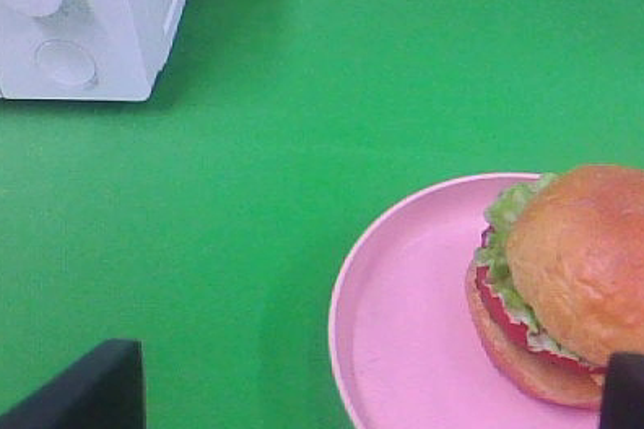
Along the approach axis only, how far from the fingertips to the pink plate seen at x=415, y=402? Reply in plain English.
The approach-axis offset between the TCP and the pink plate seen at x=415, y=402 is 21.7 cm.

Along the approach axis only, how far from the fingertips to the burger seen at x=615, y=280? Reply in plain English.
The approach-axis offset between the TCP and the burger seen at x=615, y=280 is 19.0 cm.

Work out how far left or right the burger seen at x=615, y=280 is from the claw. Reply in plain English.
To line the gripper up with the burger seen at x=615, y=280, it needs to move 9.8 cm right.

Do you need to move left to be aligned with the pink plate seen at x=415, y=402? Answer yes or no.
No

